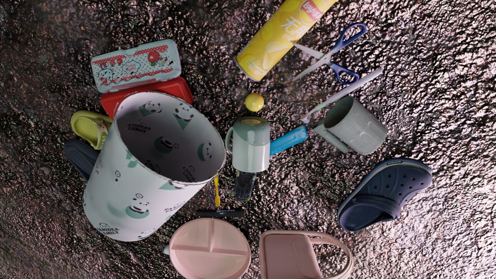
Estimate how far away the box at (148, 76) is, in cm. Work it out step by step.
Edge pixels: (96, 86), (181, 65)
Actual size parallel to the image plane ≈ 18.9 cm
Apparent size = √((181 − 96)² + (86 − 65)²) = 88 px
Focal length ≈ 360 px
Depth = focal length × actual size ÷ apparent size = 360 × 18.9 ÷ 88 = 77.3 cm
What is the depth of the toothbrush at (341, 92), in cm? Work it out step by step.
Edge pixels: (302, 121), (380, 68)
Actual size parallel to the image plane ≈ 19.5 cm
Apparent size = √((380 − 302)² + (121 − 68)²) = 94 px
Depth = focal length × actual size ÷ apparent size = 360 × 19.5 ÷ 94 = 74.7 cm
